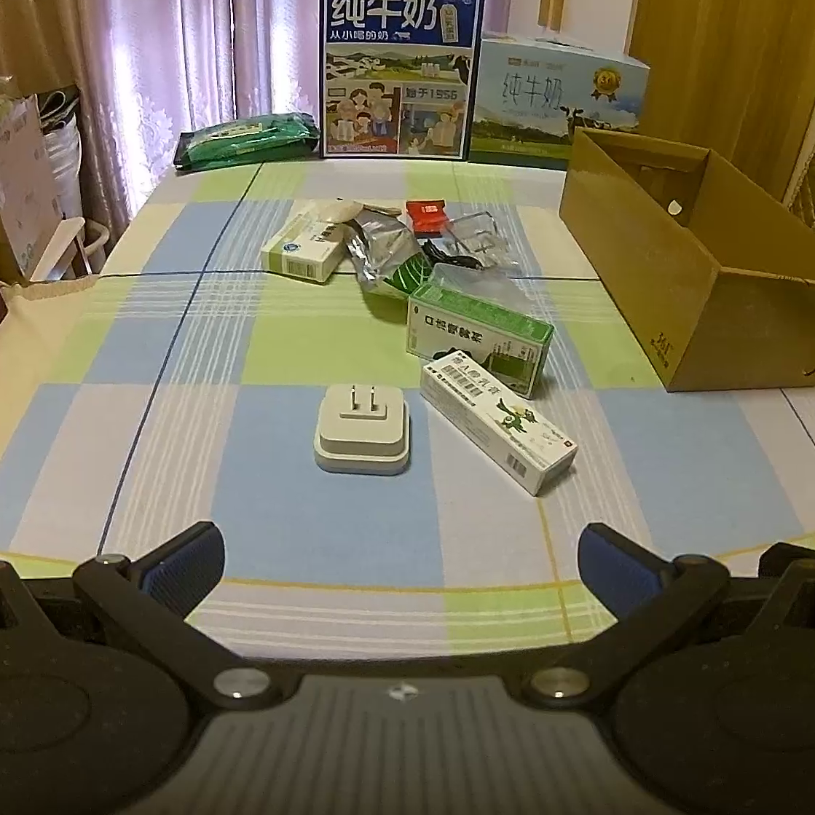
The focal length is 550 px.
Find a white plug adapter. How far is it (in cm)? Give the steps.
Position in the image: (363, 424)
Opposite edges: (317, 427), (408, 430)
Span in pixels = √((408 − 317)² + (430 − 427)²) = 91 px
True span ≈ 6.1 cm
Depth = focal length × true span / span in pixels = 550 × 6.1 / 91 = 36.9 cm
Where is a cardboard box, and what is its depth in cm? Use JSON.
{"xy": [732, 296], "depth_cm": 36.9}
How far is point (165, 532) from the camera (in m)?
0.32
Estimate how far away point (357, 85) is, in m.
0.69
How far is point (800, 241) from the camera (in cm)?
46.3
